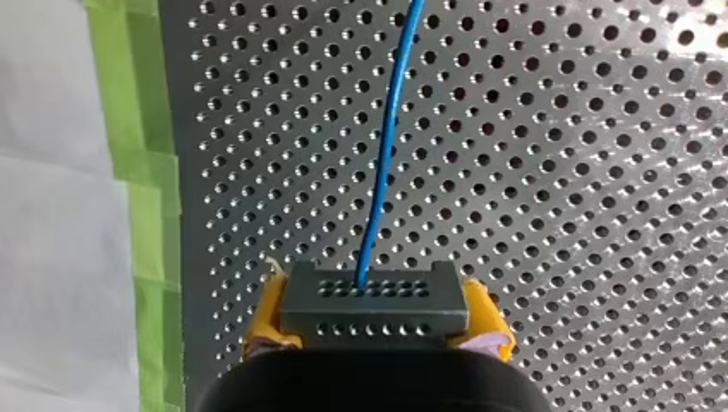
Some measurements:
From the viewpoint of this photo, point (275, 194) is 14.6 inches away.
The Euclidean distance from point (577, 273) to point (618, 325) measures 1.9 inches.
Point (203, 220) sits 15.2 inches from the camera.
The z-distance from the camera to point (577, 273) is 13.9 inches.
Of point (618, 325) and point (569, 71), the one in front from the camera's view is point (569, 71).
